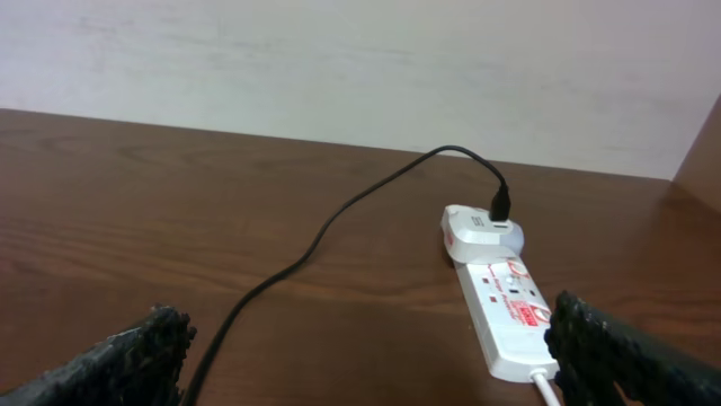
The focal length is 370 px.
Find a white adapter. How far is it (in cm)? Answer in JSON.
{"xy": [484, 243], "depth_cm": 33.7}
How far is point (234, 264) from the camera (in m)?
0.356
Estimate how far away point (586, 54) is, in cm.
54.6
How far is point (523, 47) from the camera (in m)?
0.543
